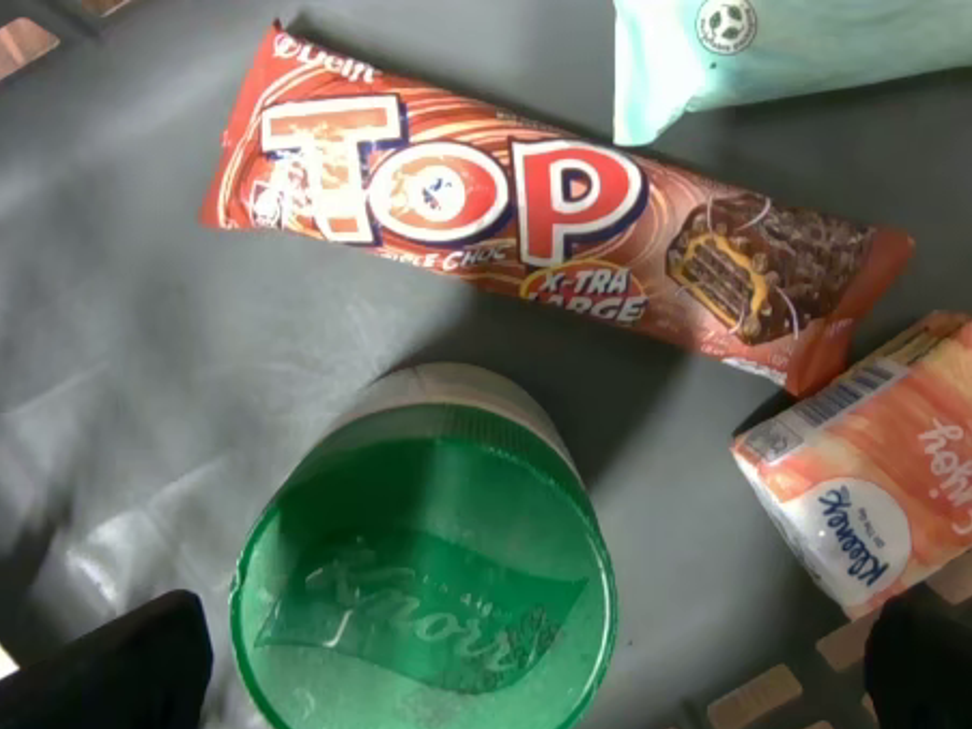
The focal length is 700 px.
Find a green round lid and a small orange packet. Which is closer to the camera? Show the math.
Green round lid: pixel (426, 581), depth ~ 11.7 cm
Small orange packet: pixel (895, 469), depth ~ 17.9 cm
Compare the depths: 11.7 < 17.9
Closer: green round lid
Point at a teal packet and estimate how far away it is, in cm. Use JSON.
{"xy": [712, 54], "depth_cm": 16.7}
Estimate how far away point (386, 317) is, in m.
0.193
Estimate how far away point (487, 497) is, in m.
0.116
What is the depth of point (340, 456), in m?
0.114
